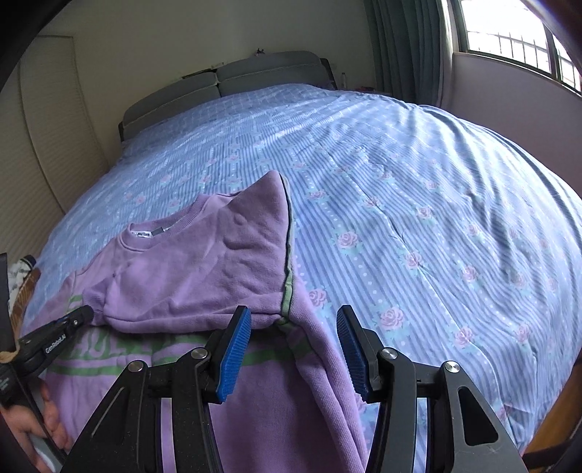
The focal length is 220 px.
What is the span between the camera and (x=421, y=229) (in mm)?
211

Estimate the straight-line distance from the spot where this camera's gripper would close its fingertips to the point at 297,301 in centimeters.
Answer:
2.0

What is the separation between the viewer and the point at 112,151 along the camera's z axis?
155.6 cm

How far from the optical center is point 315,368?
0.124 meters

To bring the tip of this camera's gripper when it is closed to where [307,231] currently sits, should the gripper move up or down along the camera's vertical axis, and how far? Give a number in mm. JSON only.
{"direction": "up", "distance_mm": 55}

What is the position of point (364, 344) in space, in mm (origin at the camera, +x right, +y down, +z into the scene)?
(27, 37, 79)

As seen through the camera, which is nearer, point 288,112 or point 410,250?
point 410,250

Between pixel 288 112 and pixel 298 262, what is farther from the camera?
pixel 288 112

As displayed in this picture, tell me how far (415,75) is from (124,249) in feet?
6.953

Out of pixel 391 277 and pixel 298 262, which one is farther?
pixel 298 262

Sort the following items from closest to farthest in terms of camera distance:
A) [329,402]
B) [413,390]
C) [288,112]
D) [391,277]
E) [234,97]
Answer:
[413,390]
[329,402]
[391,277]
[288,112]
[234,97]

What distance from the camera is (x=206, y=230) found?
0.775 ft

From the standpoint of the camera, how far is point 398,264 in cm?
18.9

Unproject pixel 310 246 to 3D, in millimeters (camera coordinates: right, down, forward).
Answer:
(16, -3, 215)

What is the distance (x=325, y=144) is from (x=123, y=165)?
3.373 feet

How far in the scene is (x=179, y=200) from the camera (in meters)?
0.318

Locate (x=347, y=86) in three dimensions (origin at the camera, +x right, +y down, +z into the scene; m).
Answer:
(0.541, -1.659, 1.776)

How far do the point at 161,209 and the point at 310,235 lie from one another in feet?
0.821

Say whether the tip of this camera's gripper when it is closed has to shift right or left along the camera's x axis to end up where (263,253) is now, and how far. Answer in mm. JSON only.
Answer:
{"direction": "left", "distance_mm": 27}

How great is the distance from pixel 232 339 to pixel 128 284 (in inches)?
7.51

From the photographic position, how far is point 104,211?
380mm

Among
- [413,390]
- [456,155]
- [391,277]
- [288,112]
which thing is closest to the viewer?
[413,390]

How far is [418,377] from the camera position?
61mm

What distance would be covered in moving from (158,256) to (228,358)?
207 mm

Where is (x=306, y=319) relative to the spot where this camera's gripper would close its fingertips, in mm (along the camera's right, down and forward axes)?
(7, 8, 10)

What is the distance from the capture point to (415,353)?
13.6 centimetres

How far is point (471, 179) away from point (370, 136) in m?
0.218
